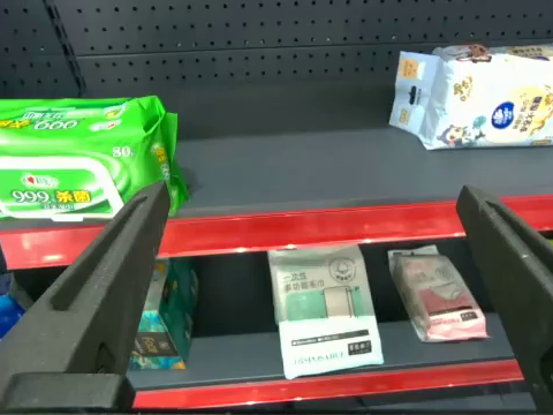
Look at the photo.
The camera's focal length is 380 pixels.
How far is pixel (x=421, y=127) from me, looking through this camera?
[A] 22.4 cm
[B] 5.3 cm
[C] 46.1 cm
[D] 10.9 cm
[C]
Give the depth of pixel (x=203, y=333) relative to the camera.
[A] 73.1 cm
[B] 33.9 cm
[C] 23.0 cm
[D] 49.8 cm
[A]
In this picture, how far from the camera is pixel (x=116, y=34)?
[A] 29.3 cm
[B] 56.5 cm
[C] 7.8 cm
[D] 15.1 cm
[B]
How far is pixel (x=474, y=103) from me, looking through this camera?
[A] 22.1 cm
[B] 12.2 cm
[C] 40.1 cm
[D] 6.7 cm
[C]
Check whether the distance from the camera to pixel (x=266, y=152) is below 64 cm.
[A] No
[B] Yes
[B]
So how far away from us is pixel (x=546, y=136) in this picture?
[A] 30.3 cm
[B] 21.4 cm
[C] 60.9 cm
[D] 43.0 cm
[D]
